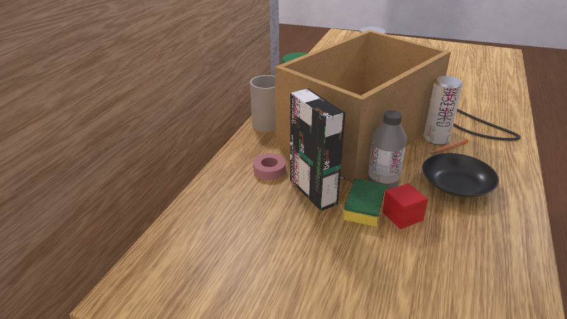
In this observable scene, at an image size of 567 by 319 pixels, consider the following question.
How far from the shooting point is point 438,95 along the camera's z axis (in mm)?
878

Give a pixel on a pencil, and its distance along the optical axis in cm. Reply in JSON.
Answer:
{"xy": [450, 146], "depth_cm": 91.8}

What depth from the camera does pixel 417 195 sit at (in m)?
0.721

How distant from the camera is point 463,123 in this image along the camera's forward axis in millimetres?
1012

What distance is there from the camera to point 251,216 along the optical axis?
29.64 inches

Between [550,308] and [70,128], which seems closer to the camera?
[550,308]

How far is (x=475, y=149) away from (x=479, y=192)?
0.162 m

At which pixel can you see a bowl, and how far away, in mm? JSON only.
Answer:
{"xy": [460, 175], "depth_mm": 841}

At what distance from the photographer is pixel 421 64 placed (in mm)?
853

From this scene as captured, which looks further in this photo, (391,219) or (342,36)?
(342,36)

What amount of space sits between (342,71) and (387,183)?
0.310 meters

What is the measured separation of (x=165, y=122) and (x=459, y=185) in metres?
0.707

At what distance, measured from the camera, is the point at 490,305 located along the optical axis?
603mm

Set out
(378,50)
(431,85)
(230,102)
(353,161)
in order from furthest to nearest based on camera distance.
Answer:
(230,102) > (378,50) > (431,85) > (353,161)

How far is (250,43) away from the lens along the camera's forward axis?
1.533 meters

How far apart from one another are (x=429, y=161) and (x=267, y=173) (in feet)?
0.998

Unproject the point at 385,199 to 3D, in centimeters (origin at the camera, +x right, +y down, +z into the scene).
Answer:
(16.6, 6.5, 74.1)

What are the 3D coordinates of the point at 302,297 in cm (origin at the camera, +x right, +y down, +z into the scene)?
(2.6, 18.8, 61.4)

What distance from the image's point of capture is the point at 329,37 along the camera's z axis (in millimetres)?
1497
